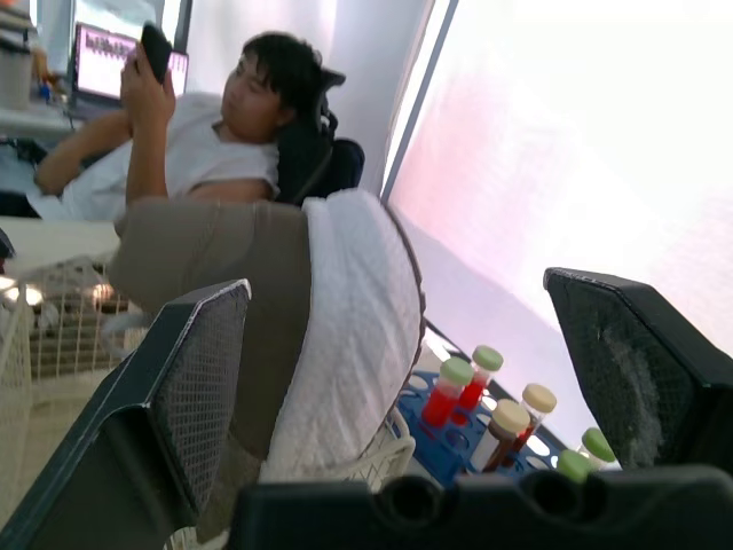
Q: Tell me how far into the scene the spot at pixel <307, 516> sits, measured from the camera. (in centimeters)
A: about 4.7 cm
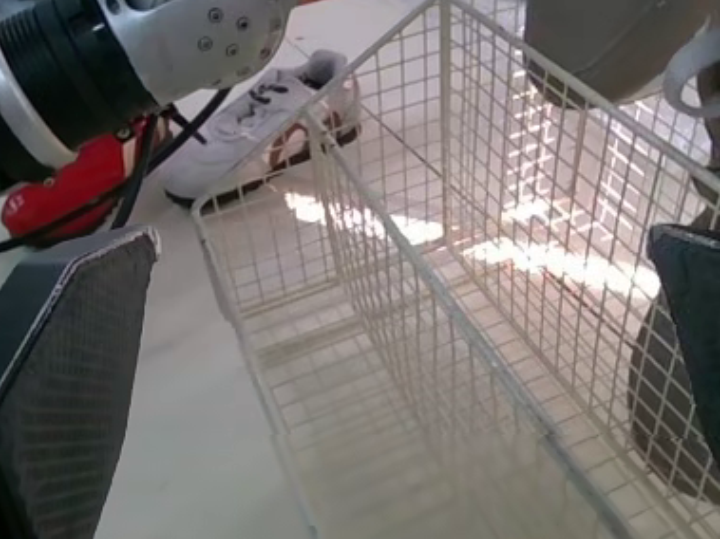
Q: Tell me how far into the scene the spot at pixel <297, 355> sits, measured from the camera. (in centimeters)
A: about 40.7 cm
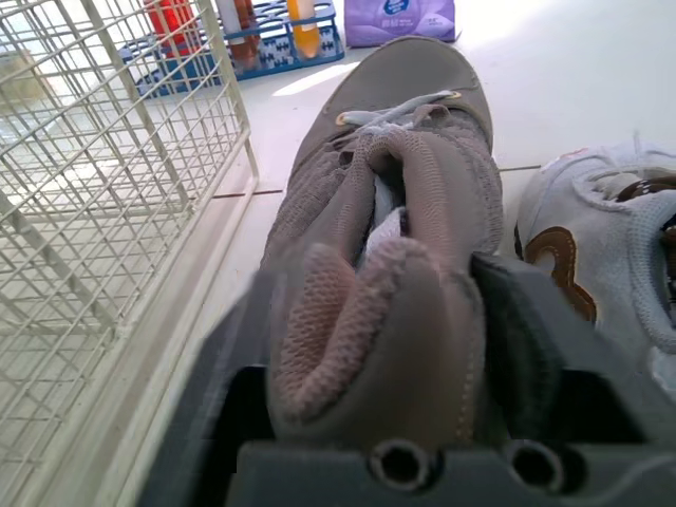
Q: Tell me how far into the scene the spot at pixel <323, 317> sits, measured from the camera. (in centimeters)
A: about 6.4 cm
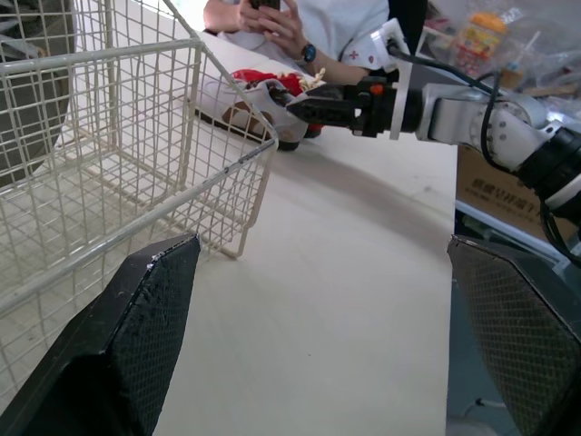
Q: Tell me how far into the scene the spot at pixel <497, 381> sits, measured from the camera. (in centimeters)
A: about 7.8 cm
